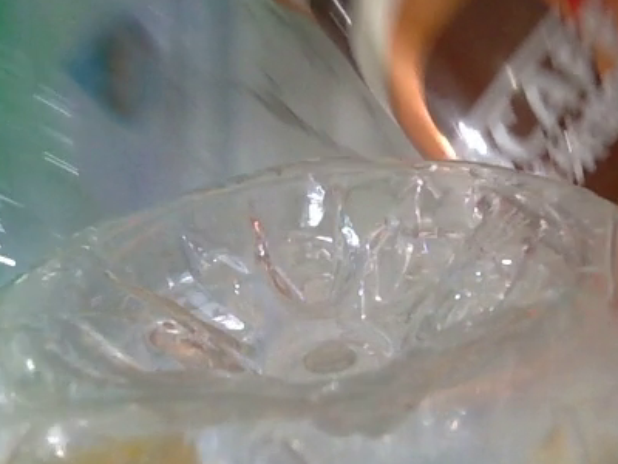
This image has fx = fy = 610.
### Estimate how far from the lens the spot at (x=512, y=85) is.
Depth: 10.1cm.

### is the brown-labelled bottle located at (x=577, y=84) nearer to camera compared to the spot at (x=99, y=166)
yes

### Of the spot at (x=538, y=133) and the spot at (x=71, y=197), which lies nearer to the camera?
The spot at (x=538, y=133) is nearer.

